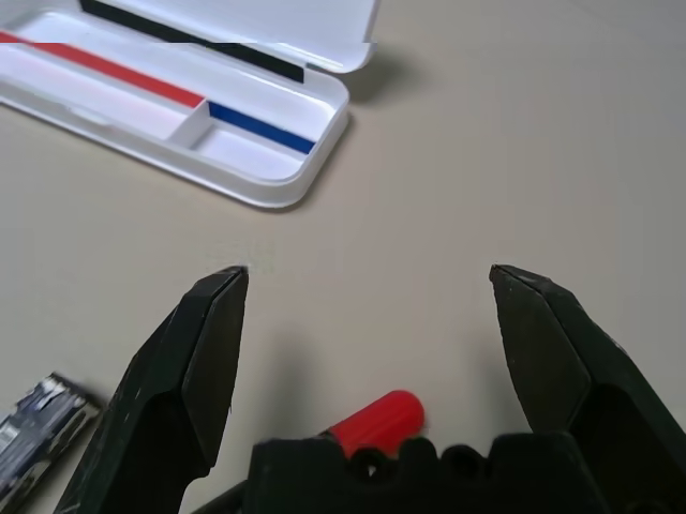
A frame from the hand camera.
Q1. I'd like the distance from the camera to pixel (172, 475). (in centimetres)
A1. Its depth is about 7.9 cm.

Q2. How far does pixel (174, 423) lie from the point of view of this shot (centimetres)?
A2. Maybe 7.9 cm.

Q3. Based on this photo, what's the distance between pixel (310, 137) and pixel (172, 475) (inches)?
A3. About 6.9 in apart.

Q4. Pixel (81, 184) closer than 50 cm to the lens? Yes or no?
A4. yes

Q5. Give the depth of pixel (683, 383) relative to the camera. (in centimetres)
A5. I'd estimate 17.3 cm.

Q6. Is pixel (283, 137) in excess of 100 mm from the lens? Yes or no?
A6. yes

